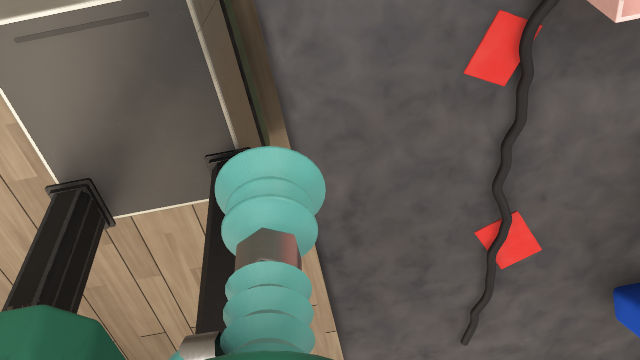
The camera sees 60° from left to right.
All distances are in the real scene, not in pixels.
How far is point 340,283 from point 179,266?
3.577 ft

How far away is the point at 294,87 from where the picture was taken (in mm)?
552

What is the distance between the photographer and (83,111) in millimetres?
1072

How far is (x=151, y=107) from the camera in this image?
108.0 centimetres

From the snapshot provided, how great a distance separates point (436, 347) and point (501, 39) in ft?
1.69

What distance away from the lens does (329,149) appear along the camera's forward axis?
604 millimetres

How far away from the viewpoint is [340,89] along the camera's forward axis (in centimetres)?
55.8

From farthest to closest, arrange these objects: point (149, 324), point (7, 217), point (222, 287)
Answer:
point (149, 324) → point (7, 217) → point (222, 287)

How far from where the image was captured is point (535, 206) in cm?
68.7

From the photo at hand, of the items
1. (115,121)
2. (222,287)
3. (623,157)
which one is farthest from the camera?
(115,121)

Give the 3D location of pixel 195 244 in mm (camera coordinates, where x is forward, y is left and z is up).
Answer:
(1668, 378, -196)

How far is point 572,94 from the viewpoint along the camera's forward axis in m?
0.59

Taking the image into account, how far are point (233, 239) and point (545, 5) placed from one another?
486mm

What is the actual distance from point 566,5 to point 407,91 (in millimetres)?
169

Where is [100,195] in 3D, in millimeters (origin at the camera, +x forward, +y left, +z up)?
(1204, 481, -34)

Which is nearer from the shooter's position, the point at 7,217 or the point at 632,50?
the point at 632,50

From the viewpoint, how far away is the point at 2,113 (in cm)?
133.6

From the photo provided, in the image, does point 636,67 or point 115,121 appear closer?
point 636,67

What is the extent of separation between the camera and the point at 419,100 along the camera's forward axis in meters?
0.57

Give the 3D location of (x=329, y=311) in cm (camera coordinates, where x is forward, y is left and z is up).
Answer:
(192.8, -3.3, -46.2)

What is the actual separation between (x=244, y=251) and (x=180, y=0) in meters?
0.94

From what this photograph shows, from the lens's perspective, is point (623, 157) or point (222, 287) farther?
point (222, 287)
